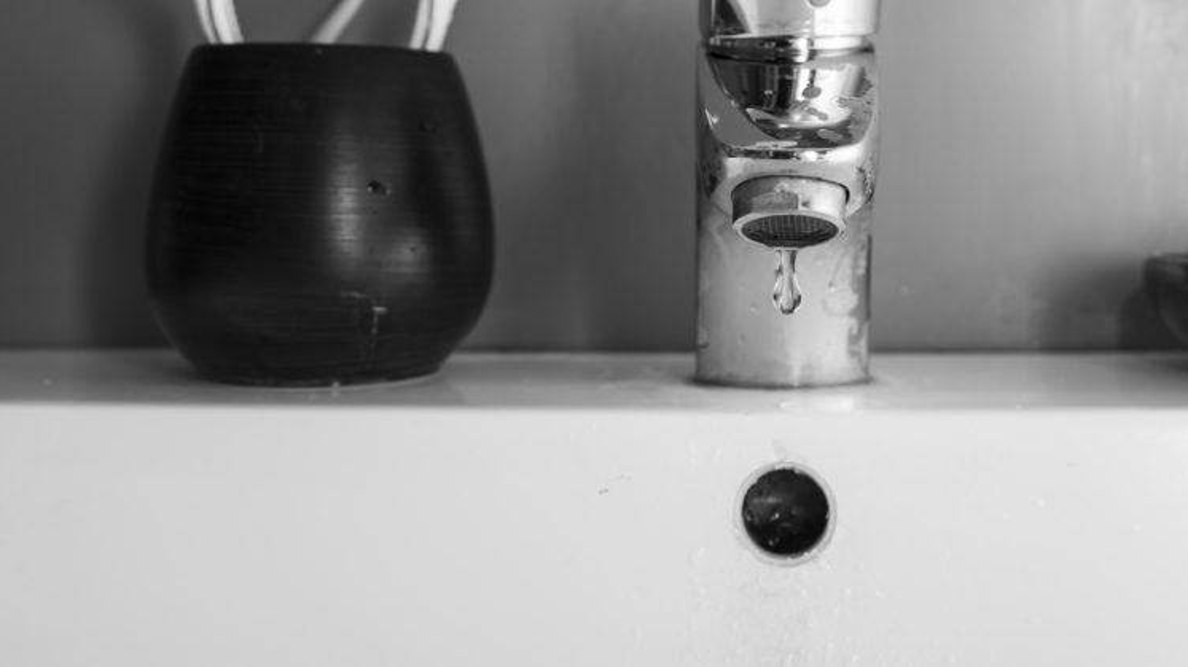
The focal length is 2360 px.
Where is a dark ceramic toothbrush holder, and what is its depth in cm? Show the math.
Pixel: (317, 215)
Endpoints: (234, 381), (400, 50)
Size in the image = sqrt((400 - 234)**2 + (381 - 50)**2) = 370 px
Physical size ~ 10.3 cm
Depth = focal length * physical size / size in the image = 2360 * 10.3 / 370 = 65.7 cm
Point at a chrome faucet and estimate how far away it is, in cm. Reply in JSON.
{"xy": [792, 128], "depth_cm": 63.0}
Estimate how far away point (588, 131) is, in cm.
75.9
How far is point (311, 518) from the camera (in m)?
0.59
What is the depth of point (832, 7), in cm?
62.8
